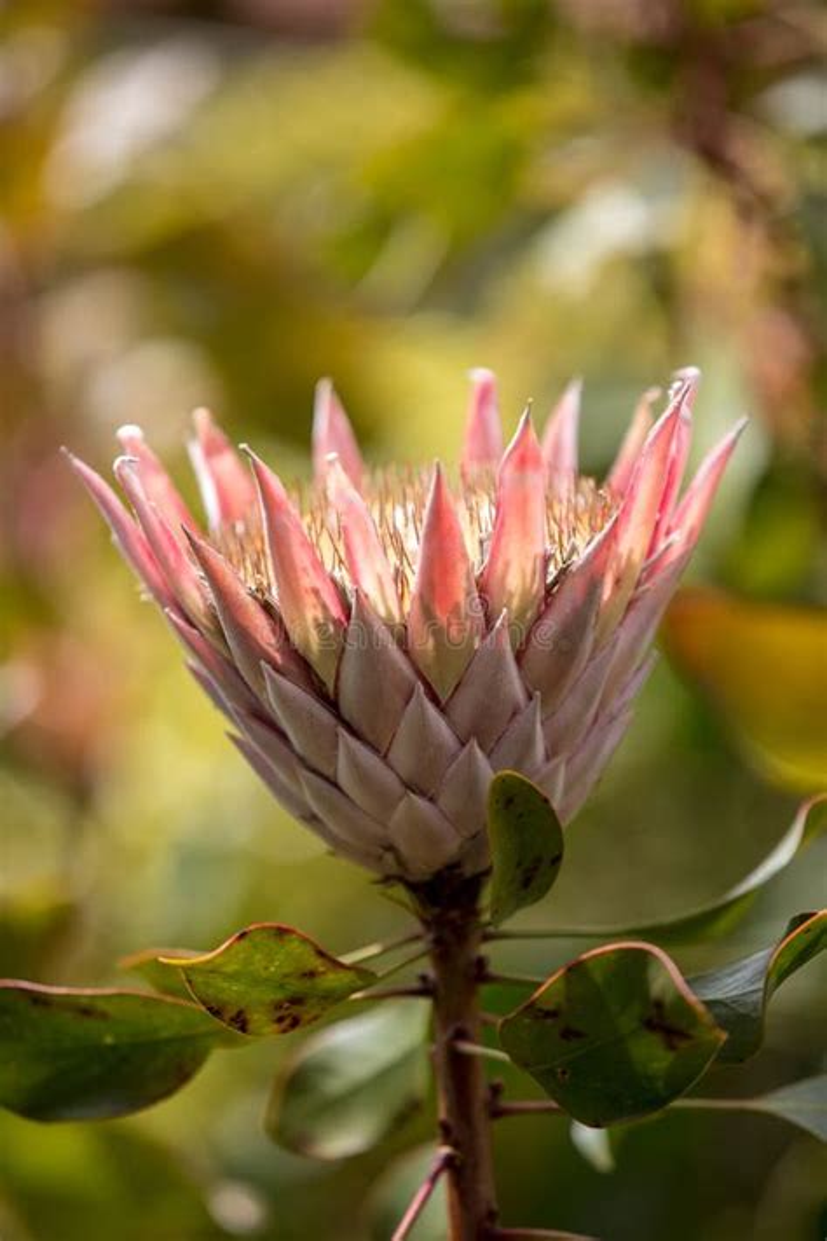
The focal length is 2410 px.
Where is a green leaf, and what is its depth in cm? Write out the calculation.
Pixel: (613, 1034)
Endpoints: (503, 1046), (714, 1023)
Size in the image = sqrt((714 - 503)**2 + (1046 - 1023)**2) = 212 px
Physical size ~ 5.0 cm
Depth = focal length * physical size / size in the image = 2410 * 5.0 / 212 = 56.8 cm
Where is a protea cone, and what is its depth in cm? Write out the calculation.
Pixel: (419, 611)
Endpoints: (178, 632), (676, 580)
Size in the image = sqrt((676 - 178)**2 + (632 - 580)**2) = 501 px
Physical size ~ 12.2 cm
Depth = focal length * physical size / size in the image = 2410 * 12.2 / 501 = 58.7 cm
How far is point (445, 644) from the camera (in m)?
0.58
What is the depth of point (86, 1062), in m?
0.63
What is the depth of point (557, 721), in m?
0.59
